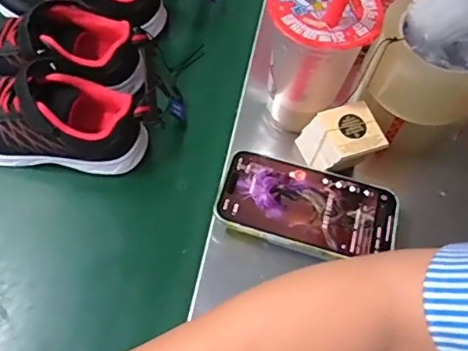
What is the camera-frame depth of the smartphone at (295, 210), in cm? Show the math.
Opposite edges: (222, 186), (395, 234)
Physical size across the view ≈ 15.2 cm
Apparent size = √((395 − 222)² + (234 − 186)²) = 180 px
Focal length ≈ 500 px
Depth = focal length × physical size / apparent size = 500 × 15.2 / 180 = 42.2 cm
